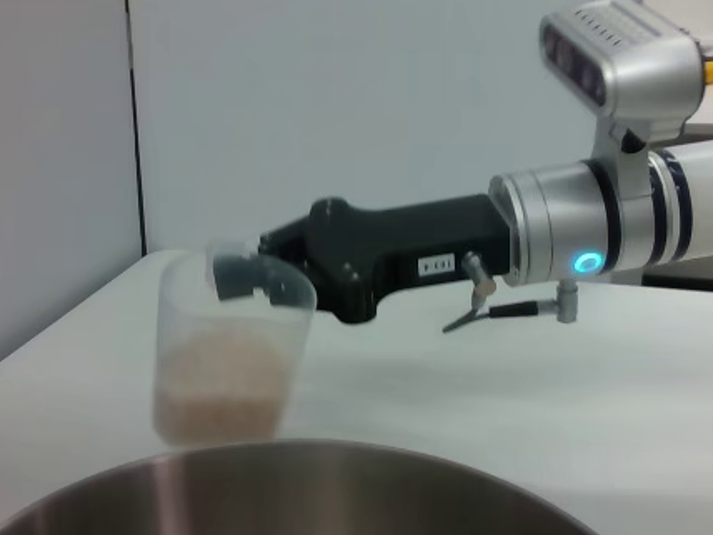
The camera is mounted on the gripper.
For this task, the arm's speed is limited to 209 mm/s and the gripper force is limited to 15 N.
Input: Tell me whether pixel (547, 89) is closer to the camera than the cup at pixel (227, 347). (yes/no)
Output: No.
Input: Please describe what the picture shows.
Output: A robot arm with a black gripper and a mounted silver camera holds a translucent cup with pinkish contents above a white surface, with a dark rounded object in the foreground.
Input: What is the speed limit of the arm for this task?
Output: The arm's speed is limited to 209 mm/s.
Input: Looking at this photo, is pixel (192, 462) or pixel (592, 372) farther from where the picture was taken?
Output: pixel (592, 372)
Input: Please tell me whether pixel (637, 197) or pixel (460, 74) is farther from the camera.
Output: pixel (460, 74)
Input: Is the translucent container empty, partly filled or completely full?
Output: Partly filled
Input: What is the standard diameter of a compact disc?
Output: 12 centimetres
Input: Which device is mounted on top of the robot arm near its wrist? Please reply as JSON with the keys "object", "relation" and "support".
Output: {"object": "silver camera", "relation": "on top of", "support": "robot arm"}
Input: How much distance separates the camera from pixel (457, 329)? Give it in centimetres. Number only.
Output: 72.7
